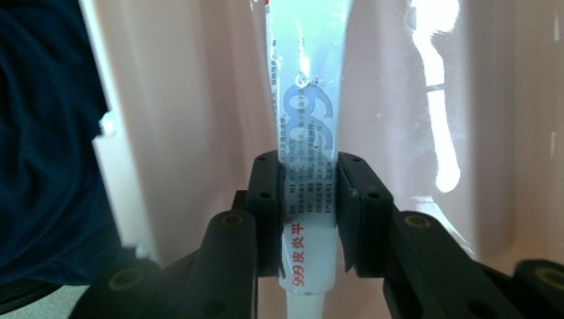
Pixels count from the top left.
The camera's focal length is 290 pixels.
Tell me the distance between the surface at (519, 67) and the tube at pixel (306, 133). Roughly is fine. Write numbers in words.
Six inches
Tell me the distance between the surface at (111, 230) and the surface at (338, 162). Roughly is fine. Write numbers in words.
Eleven inches
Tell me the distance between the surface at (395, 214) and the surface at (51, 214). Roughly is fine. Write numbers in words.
Twelve inches
